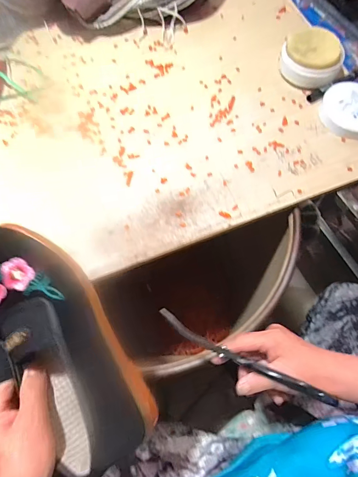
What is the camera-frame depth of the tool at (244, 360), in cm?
32.3
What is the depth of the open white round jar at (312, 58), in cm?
56.0
